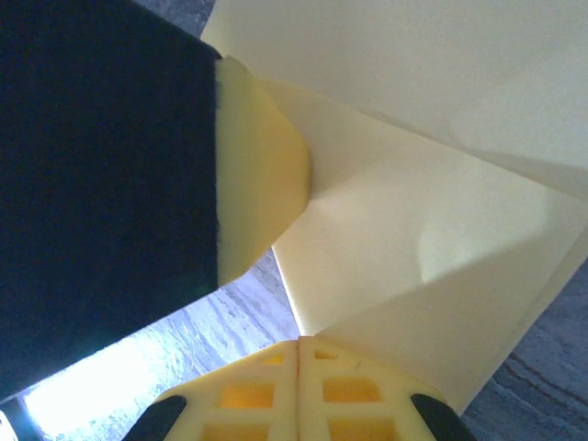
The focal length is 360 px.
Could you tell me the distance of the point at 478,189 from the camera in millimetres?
67

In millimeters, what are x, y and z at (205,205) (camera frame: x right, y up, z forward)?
(-13, 2, 54)

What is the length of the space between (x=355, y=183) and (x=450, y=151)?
0.021 meters

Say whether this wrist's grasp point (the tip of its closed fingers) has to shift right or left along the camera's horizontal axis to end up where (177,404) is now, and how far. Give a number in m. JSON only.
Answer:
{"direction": "left", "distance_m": 0.021}

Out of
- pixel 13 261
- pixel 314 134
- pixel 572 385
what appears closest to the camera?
pixel 13 261

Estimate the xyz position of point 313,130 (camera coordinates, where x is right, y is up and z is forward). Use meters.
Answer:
(0.004, 0.022, 0.086)

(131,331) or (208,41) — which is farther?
(208,41)

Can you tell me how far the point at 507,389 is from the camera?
7.0 cm

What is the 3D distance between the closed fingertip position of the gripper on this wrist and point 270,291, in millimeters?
20

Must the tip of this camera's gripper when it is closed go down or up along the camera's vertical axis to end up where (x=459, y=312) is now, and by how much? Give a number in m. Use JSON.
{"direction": "up", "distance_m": 0.017}

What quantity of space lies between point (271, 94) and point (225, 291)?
62 mm

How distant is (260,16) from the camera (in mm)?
89

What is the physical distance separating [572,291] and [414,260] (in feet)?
0.090

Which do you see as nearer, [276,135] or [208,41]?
[276,135]

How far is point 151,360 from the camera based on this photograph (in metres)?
0.149

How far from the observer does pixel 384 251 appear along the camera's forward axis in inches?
3.15

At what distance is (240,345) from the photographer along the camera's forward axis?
0.114 metres

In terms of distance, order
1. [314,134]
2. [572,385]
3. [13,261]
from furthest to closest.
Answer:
1. [314,134]
2. [572,385]
3. [13,261]

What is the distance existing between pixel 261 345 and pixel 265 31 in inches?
3.44

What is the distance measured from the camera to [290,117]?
8.9 cm

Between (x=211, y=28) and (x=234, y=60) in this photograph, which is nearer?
(x=234, y=60)

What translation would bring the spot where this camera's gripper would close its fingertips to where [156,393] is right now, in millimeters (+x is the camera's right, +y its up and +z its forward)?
(-60, -38, 58)

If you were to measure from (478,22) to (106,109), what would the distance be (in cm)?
6.3

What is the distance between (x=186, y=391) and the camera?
0.214 ft

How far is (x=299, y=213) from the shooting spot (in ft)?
0.272

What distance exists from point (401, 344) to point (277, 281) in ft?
0.121

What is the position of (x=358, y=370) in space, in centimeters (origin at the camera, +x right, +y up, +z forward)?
(1.3, -3.0, 7.2)
